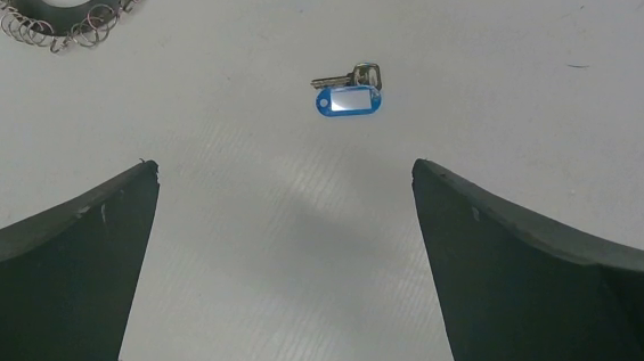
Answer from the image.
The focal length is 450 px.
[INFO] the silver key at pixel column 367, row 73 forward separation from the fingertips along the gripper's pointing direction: 16cm
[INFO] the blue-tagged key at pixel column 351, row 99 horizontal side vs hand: Right
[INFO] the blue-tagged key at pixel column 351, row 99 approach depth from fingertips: 14cm
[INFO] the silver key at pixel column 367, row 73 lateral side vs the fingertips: Right
